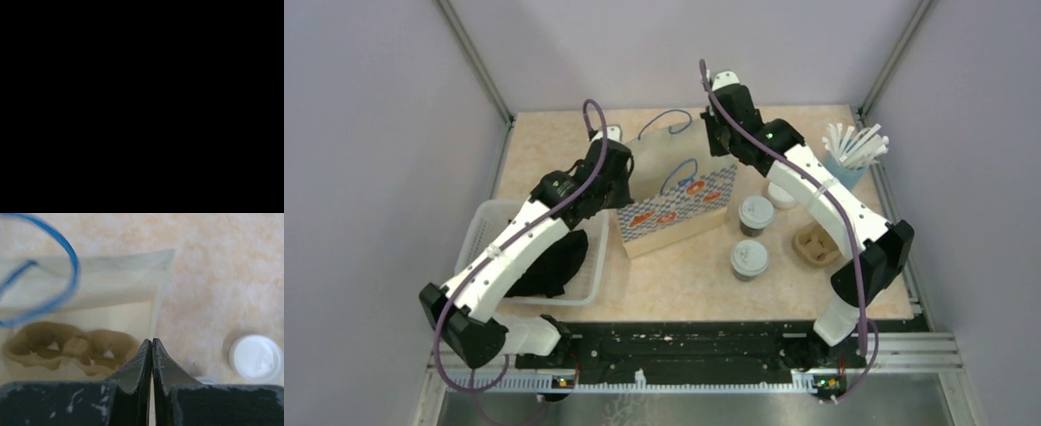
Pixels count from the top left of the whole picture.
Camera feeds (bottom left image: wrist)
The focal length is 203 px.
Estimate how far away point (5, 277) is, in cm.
41.3
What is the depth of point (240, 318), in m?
0.435
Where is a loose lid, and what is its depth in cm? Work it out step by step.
Location: (256, 358)
Edges: (229, 358), (283, 358)
Size in the image = 283 - 229 = 54 px
Real size: about 10.2 cm
Depth = focal length * real size / size in the image = 203 * 10.2 / 54 = 38.3 cm
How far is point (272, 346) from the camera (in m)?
0.391
